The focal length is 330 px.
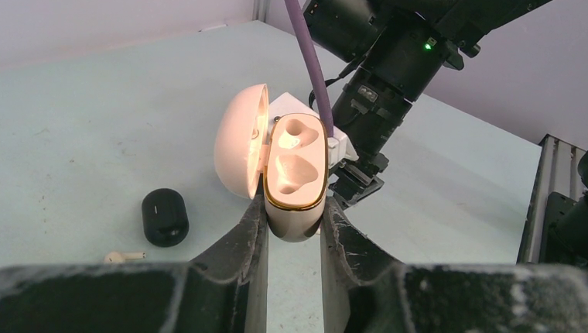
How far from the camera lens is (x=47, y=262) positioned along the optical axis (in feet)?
0.940

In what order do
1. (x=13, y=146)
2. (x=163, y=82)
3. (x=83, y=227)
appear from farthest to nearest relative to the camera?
1. (x=163, y=82)
2. (x=13, y=146)
3. (x=83, y=227)

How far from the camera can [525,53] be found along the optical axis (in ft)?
1.933

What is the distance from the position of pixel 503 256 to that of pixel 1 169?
0.557 meters

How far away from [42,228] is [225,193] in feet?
0.560

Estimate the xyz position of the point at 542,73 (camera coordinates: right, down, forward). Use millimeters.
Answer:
(457, -170, 588)

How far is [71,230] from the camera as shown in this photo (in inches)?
12.36

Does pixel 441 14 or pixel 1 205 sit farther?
pixel 1 205

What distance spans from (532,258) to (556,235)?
0.158ft

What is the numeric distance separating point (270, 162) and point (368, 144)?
175 millimetres

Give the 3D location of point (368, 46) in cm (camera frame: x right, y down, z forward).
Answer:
(5.7, -9.1, 24.9)

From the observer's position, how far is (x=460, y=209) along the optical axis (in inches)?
16.75

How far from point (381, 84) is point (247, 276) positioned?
22.3 cm

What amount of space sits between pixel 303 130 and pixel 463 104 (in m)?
0.675

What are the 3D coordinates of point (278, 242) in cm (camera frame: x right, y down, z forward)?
(-1.6, 7.8, 34.1)

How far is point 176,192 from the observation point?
34.5cm

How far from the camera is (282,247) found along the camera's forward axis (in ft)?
1.105

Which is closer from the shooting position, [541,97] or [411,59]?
[411,59]

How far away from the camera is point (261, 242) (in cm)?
9.8

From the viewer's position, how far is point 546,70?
1.912 ft

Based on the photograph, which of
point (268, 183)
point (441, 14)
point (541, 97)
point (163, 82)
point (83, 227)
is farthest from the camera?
point (541, 97)

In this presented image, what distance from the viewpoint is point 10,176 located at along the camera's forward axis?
0.350 meters

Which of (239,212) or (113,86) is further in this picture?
(113,86)
